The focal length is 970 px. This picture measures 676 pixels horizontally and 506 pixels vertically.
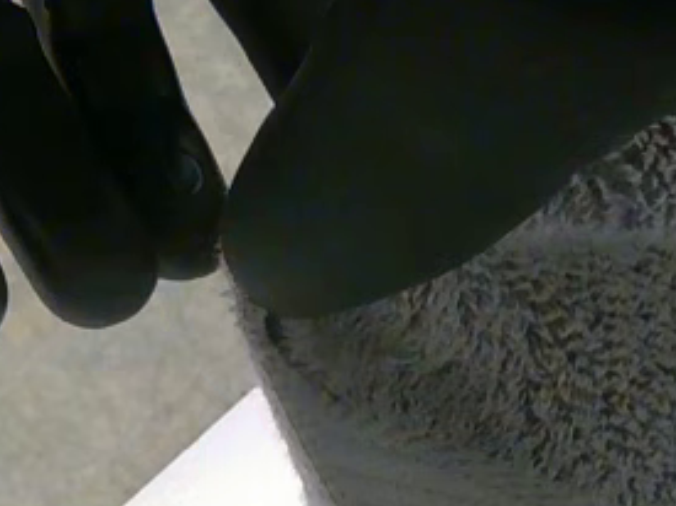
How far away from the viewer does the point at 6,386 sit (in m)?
0.634

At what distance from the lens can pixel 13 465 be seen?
0.638 meters

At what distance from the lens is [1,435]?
635 mm

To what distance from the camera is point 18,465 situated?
0.639m

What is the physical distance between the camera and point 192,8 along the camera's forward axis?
65.8 cm

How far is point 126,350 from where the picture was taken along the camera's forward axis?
0.657m

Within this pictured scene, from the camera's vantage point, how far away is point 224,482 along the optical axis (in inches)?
22.93

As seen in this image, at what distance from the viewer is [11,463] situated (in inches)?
25.11
